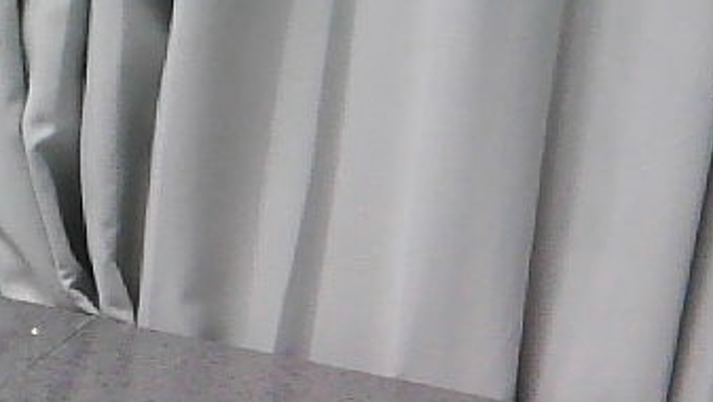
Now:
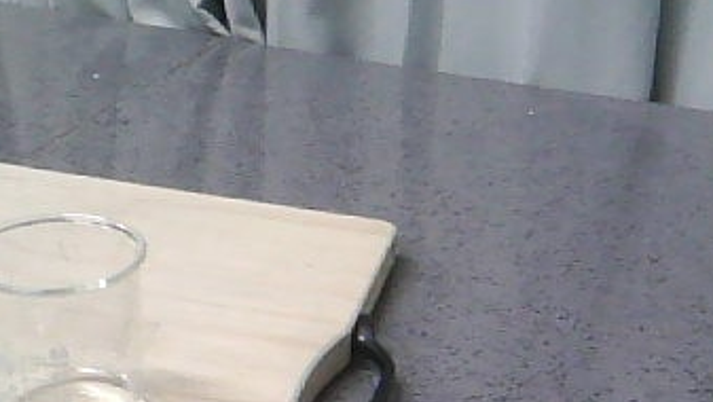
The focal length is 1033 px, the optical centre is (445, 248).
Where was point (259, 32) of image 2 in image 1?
[130, 313]
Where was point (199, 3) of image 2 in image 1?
[71, 283]
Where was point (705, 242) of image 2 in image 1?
out of view
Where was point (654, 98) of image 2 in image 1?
[518, 397]
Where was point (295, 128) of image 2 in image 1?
out of view
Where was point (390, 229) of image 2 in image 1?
out of view
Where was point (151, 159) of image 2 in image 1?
out of view
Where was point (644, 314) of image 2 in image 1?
out of view
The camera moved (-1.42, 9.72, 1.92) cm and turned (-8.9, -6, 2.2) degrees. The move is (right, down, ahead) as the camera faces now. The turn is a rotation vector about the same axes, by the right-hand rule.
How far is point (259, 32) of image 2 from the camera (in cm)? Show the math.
Match in image 1: (130, 313)
Lens distortion: small
Without the rotation = (130, 313) rotated by (8.9, 6, -2.2) degrees = (244, 162)
Shift in y = 162 - 32 = 130 px
Pixels from centre = 162 - 248 = -86 px
Depth = (focal length * move down - pixels from centre * move ahead) / shift = (1033 * 9.72 - (-86) * 1.92) / 130 = (10040.76 - (-165.12)) / 130 = 10205.88 / 130 = 78.5 cm
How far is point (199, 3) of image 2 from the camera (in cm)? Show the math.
Match in image 1: (71, 283)
Lens distortion: small
Without the rotation = (71, 283) rotated by (8.9, 6, -2.2) degrees = (186, 135)
Shift in y = 135 - 3 = 132 px
Pixels from centre = 135 - 248 = -113 px
Depth = (focal length * move down - pixels from centre * move ahead) / shift = (1033 * 9.72 - (-113) * 1.92) / 132 = (10040.76 - (-216.96)) / 132 = 10257.72 / 132 = 77.7 cm
